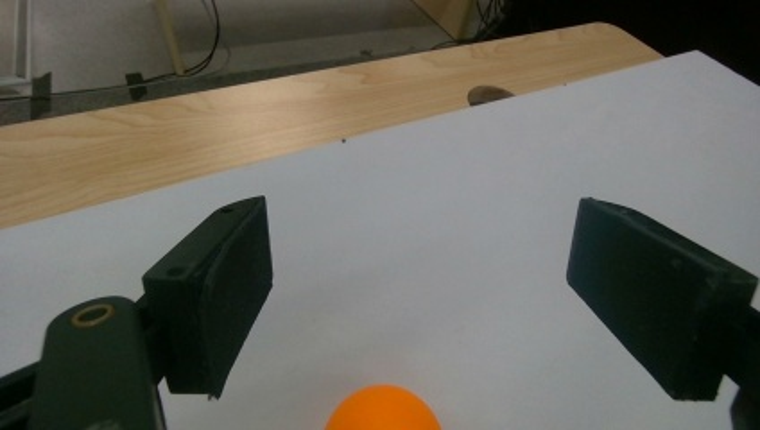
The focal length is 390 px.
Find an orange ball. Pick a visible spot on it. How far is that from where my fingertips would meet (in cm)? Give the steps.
Where the fingertips would meet: pixel (414, 222), depth ≈ 11.2 cm
Orange ball: pixel (384, 407), depth ≈ 11.8 cm
Forward = object depth − fingertip depth = 11.8 − 11.2 = 0.6 cm
Right of the fingertips ≈ -0.9 cm
Down from the fingertips ≈ 5.6 cm
Straight-line distance = √(forward² + right² + down²) = √(0.6² + (-0.9)² + 5.6²) = 5.7 cm
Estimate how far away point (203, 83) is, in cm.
132.0
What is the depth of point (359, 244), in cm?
19.5
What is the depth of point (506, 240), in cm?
20.9
